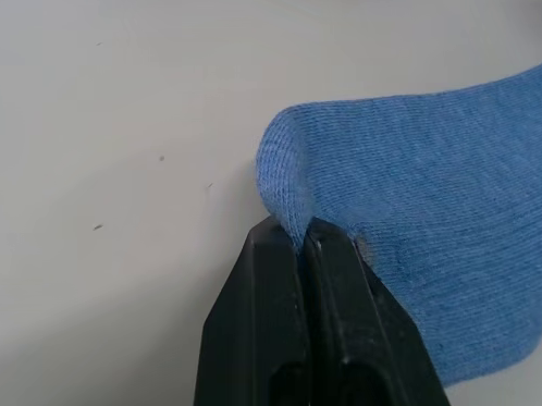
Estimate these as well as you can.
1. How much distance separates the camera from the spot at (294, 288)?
I'd say 6.9 centimetres.
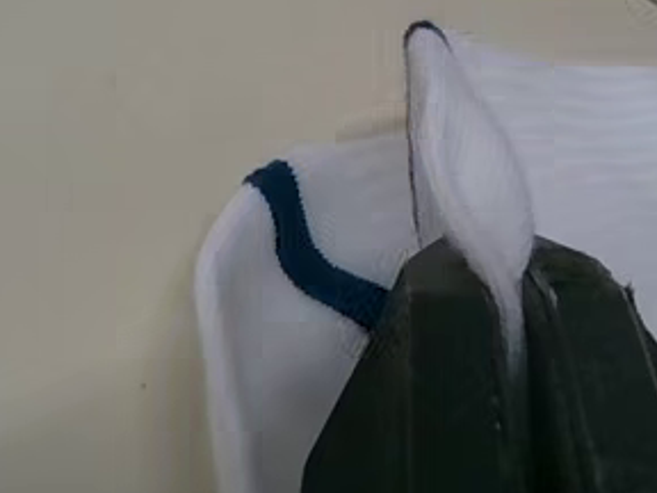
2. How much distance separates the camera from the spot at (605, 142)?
I'd say 12.7 centimetres.
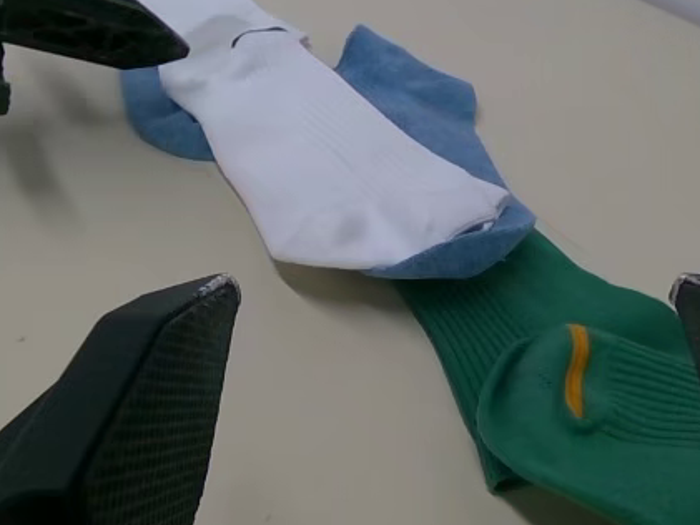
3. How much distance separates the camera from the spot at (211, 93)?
I'd say 29.8 centimetres.
